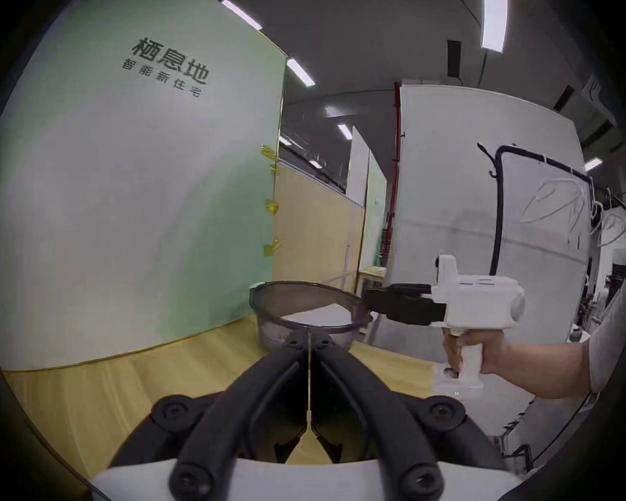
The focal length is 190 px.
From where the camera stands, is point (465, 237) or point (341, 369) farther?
point (465, 237)

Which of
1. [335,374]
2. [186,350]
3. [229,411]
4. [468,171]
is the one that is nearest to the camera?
[229,411]

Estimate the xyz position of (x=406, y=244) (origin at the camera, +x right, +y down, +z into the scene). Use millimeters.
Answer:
(417, -26, 807)

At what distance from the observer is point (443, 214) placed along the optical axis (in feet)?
2.464

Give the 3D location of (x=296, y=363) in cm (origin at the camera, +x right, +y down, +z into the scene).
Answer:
(-0.7, 5.0, 7.7)

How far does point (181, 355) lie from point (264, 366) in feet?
1.539

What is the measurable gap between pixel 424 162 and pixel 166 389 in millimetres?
1180

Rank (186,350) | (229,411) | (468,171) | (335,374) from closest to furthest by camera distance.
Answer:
(229,411)
(335,374)
(186,350)
(468,171)

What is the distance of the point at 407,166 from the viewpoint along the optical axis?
2.570 feet

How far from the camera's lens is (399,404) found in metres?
0.045

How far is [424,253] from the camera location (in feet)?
2.575

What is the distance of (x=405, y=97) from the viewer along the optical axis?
0.743 metres

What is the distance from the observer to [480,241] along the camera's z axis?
701 millimetres

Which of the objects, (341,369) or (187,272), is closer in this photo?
(341,369)

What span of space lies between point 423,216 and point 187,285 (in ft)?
3.034

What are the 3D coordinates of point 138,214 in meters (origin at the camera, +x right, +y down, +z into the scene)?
(-0.379, -0.079, 0.304)

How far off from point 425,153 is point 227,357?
110.6 cm

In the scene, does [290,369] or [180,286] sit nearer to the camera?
[290,369]

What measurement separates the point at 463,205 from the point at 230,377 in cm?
107.7

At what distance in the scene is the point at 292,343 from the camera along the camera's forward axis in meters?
0.090

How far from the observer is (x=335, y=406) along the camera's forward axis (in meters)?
0.063

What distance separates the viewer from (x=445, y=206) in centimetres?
74.5

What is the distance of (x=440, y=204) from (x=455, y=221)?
0.354 ft
